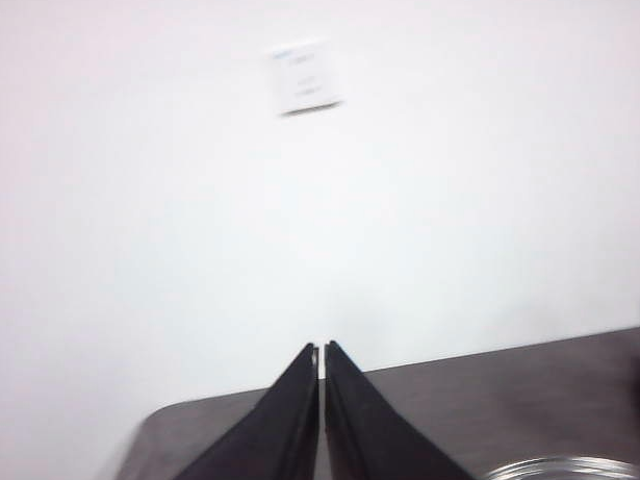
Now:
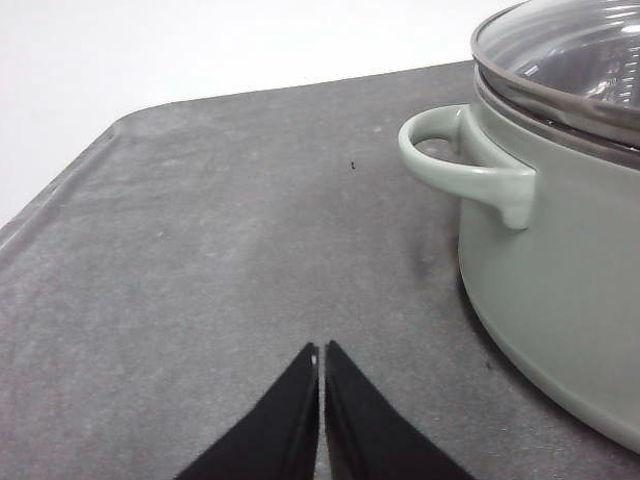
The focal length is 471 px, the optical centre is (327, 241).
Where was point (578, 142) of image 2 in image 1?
out of view
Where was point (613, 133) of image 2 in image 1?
out of view
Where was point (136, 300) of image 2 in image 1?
out of view
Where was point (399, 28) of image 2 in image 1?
[372, 341]
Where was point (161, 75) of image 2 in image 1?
[178, 382]
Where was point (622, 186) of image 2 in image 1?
out of view
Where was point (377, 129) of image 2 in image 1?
hidden
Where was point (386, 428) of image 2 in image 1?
on the gripper
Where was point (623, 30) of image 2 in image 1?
out of view
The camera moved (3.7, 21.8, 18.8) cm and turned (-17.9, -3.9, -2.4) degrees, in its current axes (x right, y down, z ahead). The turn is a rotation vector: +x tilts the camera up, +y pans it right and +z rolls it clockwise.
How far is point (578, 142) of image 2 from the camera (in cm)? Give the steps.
In image 1: out of view, so can't triangulate
Depth ≈ 14.7 cm
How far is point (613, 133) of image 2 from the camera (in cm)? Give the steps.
In image 1: out of view, so can't triangulate
Depth ≈ 13.9 cm
